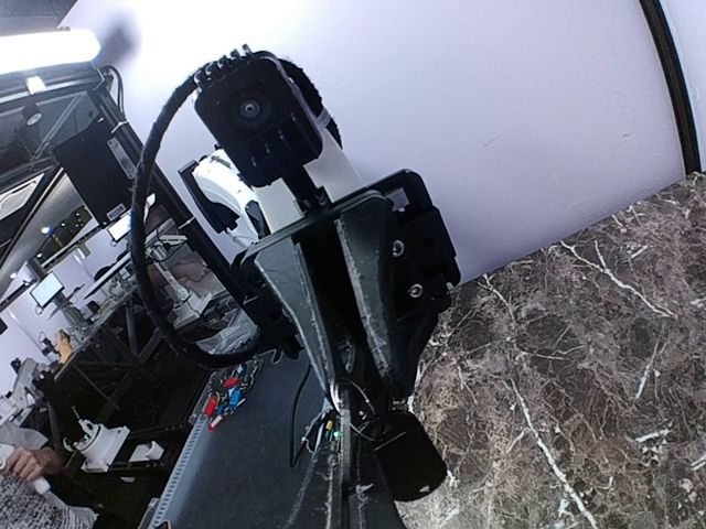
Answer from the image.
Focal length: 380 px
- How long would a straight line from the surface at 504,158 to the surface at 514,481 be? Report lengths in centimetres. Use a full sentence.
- The actual distance between the surface at 504,158 and the surface at 514,481 is close to 52 centimeters.
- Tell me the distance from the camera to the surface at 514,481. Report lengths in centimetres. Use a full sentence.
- Relative to the camera, the surface at 514,481 sits at a depth of 34 centimeters.
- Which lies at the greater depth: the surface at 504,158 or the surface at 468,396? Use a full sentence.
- For the surface at 504,158 versus the surface at 468,396, the deeper object is the surface at 504,158.
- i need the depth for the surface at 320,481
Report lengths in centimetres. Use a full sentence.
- The camera depth at the surface at 320,481 is 7 centimeters.
